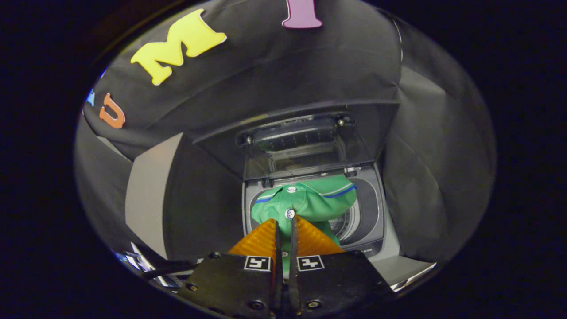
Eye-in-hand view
Q1. How far into the scene is the surface at <250, 212>, counting from the camera? In centimeters, please. Digits only.
A1. 37.5

Q2. What depth would a depth sensor at the camera report for the washing machine @ <376, 208>? In centimeters, please. Digits only.
A2. 28.1

Q3. Tell me how far into the scene the surface at <359, 129> sits, measured from the camera. In centimeters, please. Digits only.
A3. 22.4

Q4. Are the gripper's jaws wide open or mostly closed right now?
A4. The jaws are mostly closed, with only a narrow gap between them.

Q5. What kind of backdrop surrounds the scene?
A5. Dark cloth-like sheeting with colorful letters

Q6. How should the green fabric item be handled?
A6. Pinch a fold of the soft fabric firmly and move it slowly so it doesn't snag on any edges.

Q7. Measure the surface at <258, 156> to the washing machine @ <376, 208>, straight line. In centimeters, please. Digits only.
A7. 31.2

